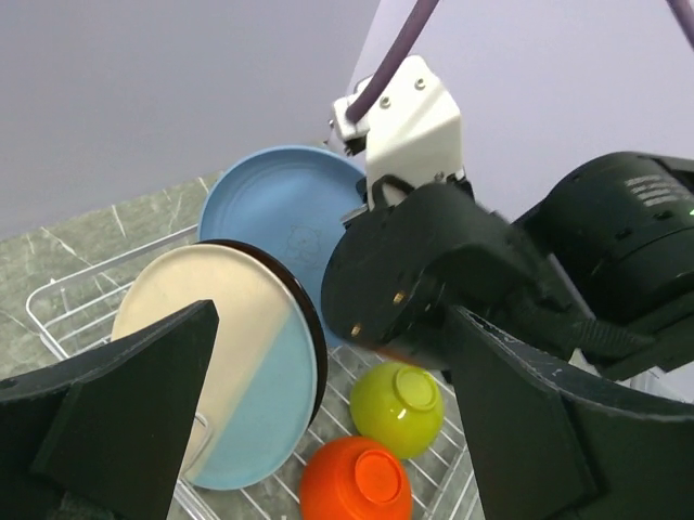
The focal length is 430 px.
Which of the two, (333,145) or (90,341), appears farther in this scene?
(333,145)

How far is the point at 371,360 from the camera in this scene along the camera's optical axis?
0.56 meters

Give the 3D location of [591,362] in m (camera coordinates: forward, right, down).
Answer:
(0.166, 0.097, 0.039)

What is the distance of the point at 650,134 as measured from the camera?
623mm

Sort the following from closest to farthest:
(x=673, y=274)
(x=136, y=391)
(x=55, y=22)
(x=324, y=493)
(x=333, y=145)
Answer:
1. (x=136, y=391)
2. (x=673, y=274)
3. (x=324, y=493)
4. (x=55, y=22)
5. (x=333, y=145)

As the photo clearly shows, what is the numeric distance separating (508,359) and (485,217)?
0.255ft

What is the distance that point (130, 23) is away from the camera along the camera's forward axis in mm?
453

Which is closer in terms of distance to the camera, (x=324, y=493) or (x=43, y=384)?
(x=43, y=384)

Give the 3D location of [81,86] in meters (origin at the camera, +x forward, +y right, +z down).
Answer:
(0.456, -0.287, -0.192)

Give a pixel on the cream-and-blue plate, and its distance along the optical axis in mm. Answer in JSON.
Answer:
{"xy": [228, 378], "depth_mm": 356}

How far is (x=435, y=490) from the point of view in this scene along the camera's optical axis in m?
0.47

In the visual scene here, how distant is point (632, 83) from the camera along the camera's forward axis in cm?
61.0

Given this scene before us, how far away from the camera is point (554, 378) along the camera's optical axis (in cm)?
8.3

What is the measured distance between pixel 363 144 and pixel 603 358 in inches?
5.69

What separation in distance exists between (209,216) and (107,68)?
0.22m

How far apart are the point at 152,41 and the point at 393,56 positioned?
15.88 inches

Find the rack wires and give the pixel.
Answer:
(65, 298)

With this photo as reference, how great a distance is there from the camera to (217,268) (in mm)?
360

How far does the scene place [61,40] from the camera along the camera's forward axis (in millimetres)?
413
